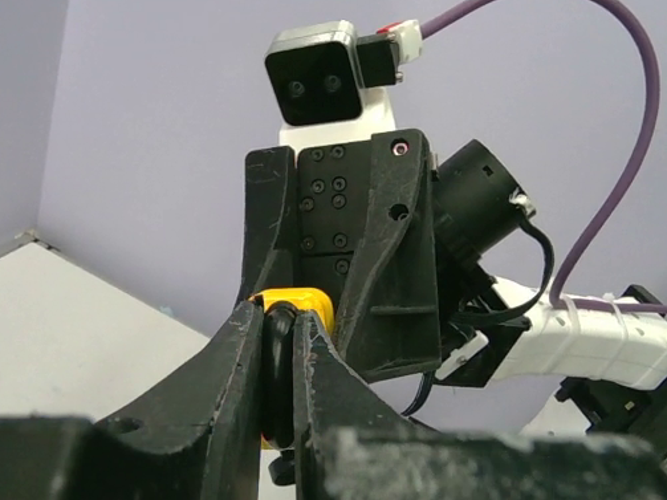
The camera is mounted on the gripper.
Operator: quick q: the spot at pixel (529, 113) under 200 cm from the cam?
Robot: Yes
Operator: Okay, the spot at pixel (391, 211) versus the spot at pixel (21, 321): which one's closer to the camera? Tell me briefly.
Robot: The spot at pixel (391, 211), by the look of it.
Operator: Which is the more faraway one, the spot at pixel (223, 236) or the spot at pixel (345, 155)? Answer in a sentence.
Robot: The spot at pixel (223, 236) is deeper.
